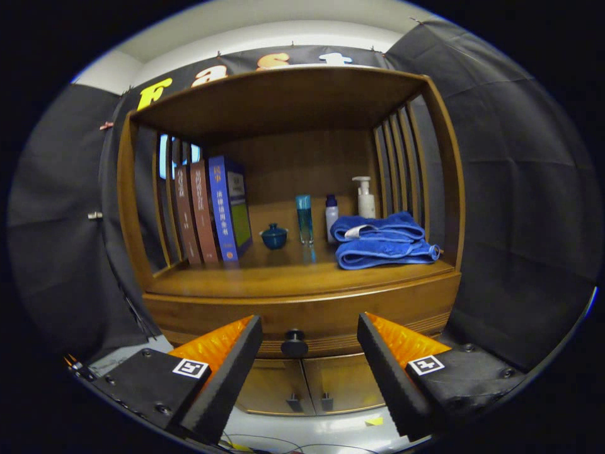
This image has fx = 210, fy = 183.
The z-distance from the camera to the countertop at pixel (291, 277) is 33.6 cm.
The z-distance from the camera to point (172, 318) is 27.1 cm.
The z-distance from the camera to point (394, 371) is 6.3 cm.
